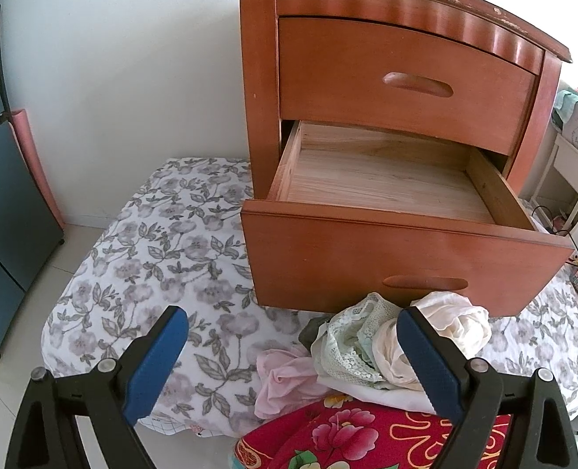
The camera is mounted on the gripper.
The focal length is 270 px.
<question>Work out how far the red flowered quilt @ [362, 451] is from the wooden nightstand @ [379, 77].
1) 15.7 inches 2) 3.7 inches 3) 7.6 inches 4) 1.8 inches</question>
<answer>1</answer>
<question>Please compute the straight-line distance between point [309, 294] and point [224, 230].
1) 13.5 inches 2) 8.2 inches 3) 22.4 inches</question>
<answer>1</answer>
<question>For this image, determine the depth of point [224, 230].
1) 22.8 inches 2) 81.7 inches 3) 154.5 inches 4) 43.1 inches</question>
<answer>1</answer>
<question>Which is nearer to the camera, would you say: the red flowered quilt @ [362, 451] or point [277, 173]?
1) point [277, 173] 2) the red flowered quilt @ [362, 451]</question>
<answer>2</answer>
